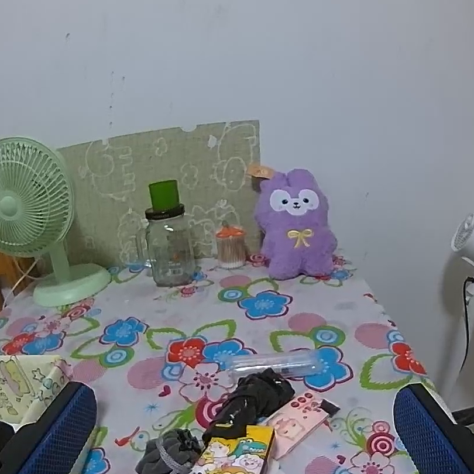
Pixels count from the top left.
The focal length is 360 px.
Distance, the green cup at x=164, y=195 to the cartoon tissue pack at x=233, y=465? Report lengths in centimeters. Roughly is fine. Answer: around 48 centimeters
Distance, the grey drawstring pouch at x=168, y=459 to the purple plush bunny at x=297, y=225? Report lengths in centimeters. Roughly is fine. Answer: around 48 centimeters
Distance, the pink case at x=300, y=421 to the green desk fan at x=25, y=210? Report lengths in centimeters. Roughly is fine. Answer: around 52 centimeters
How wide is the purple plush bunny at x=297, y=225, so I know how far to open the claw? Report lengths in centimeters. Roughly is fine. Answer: around 13 centimeters
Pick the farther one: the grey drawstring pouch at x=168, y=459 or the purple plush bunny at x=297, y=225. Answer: the purple plush bunny
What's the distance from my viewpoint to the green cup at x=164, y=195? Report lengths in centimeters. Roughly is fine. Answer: around 61 centimeters
